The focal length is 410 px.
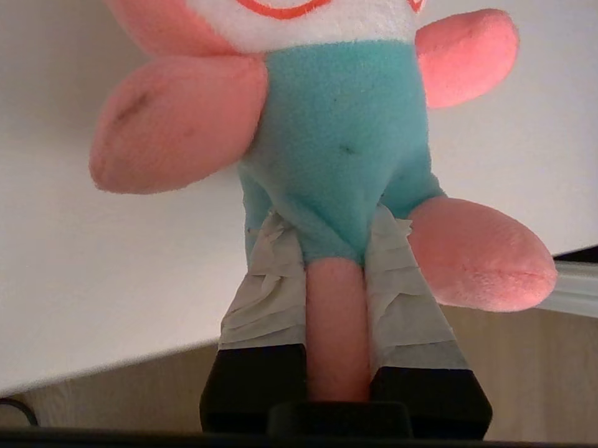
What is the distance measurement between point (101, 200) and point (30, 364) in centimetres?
7.0

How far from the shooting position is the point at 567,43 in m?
0.390

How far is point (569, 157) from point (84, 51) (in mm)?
402

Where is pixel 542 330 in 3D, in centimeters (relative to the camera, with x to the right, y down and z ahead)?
(77.8, 34.1, 130.7)

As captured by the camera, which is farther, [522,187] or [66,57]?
[522,187]

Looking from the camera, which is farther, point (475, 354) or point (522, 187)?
point (475, 354)

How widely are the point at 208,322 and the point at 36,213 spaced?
0.087m

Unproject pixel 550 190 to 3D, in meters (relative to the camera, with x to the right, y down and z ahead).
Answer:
(0.220, -0.030, 0.360)

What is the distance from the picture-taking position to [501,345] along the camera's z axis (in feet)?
3.982

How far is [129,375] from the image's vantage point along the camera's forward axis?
0.667 metres

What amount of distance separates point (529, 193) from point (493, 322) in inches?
39.36

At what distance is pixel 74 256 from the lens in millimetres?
161

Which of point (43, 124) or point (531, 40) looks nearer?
point (43, 124)

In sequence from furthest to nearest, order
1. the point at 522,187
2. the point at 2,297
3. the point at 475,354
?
the point at 475,354, the point at 522,187, the point at 2,297

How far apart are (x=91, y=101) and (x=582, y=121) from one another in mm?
431

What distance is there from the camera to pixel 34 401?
0.590 metres

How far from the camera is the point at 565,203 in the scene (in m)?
0.375

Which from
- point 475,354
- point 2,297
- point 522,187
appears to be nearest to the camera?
point 2,297

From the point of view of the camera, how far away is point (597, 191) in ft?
1.334

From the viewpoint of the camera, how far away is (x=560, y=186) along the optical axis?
1.215ft

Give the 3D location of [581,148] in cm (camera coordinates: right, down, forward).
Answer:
(27.0, -7.2, 39.4)

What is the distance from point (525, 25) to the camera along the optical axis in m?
0.354

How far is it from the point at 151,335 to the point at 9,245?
67 mm
